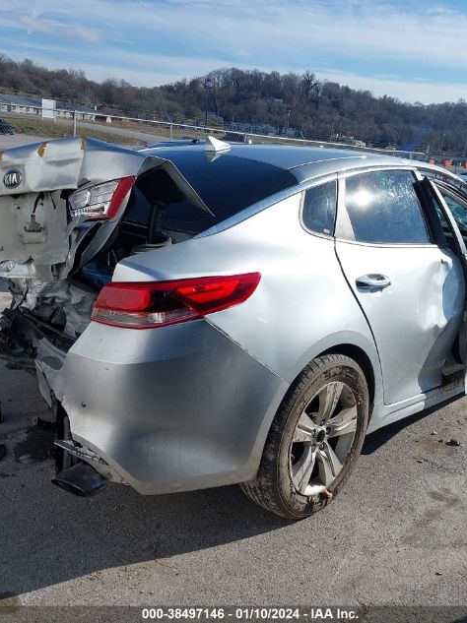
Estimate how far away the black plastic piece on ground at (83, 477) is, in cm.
281.2
